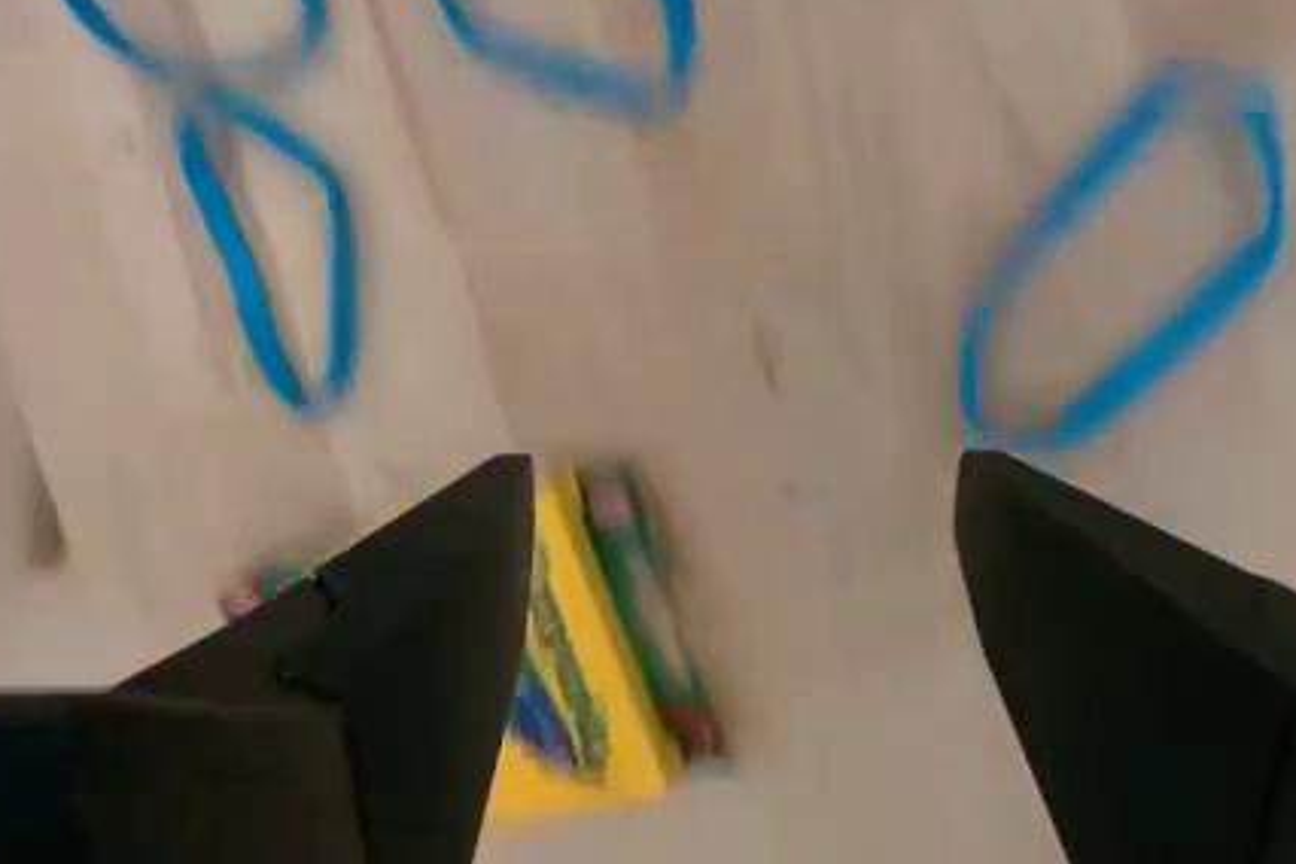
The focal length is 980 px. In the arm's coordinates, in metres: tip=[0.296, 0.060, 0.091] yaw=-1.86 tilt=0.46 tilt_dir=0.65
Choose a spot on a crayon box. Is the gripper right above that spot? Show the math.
Crayon box: at (582, 655)
Going straight down, the gripper lands at: (873, 376)
Error right in the image ≈ -0.059 m
Error up in the image ≈ -0.064 m
Image right, in the arm's axes = (cos(yaw), sin(yaw)) = (cos(-1.86), sin(-1.86)) = (-0.285, -0.958)
Image up, in the arm's axes = (-sin(yaw), cos(yaw)) = (0.958, -0.285)
Move = error right · image right + error up · image up = -0.059 · (-0.285, -0.958) + (-0.064) · (0.958, -0.285) = (-0.044, 0.075) m
Goal = tip + move = (0.296, 0.060) + (-0.044, 0.075) = (0.252, 0.135) m
Length of the move = √((-0.044)² + 0.075²) = 0.087 m
Lined up (within 0.02 m)? 0.087 ≥ 0.02, so no
